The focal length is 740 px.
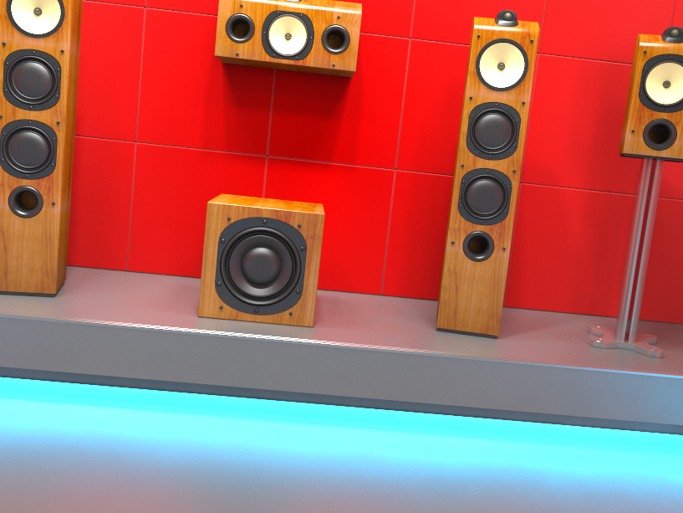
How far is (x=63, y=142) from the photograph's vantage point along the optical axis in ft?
7.50

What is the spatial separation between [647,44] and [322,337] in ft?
4.52

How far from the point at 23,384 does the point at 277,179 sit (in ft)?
3.78

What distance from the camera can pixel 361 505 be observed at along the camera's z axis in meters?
1.74

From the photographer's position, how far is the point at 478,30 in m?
2.30

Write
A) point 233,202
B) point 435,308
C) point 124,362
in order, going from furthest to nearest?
point 435,308 > point 233,202 > point 124,362

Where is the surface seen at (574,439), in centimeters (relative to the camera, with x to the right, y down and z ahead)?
(72, 57, 230)

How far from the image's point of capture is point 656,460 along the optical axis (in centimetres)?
220

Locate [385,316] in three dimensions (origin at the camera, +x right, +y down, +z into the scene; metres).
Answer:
(0.15, 0.21, 2.58)

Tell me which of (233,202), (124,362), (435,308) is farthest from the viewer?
(435,308)

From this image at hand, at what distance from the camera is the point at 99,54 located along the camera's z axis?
2.76 meters

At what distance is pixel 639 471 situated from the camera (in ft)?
6.93

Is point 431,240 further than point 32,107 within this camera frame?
Yes

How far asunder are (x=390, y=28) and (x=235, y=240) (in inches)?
43.1

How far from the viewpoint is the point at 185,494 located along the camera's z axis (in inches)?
67.2

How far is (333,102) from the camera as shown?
2822 mm

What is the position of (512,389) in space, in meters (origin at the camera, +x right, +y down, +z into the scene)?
(0.50, 0.39, 2.20)

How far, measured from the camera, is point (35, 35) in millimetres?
2212

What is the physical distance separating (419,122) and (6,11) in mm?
1468

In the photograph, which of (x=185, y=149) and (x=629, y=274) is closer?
(x=629, y=274)

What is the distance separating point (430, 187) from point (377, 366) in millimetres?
962

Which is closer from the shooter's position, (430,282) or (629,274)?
(629,274)

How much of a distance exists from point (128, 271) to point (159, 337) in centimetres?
84
